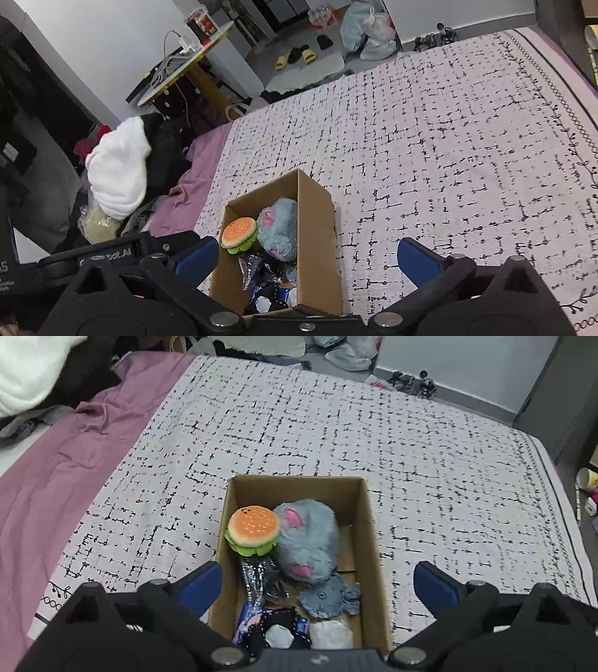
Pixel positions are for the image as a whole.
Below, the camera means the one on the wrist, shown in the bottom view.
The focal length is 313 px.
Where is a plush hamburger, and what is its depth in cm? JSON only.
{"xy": [253, 529], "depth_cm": 30.0}
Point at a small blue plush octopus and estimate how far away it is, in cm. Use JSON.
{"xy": [330, 597], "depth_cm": 33.0}
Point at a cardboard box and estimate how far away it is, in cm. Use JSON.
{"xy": [370, 529], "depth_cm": 32.0}
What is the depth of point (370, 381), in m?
1.462
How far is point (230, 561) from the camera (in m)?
0.307
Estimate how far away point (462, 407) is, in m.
1.608
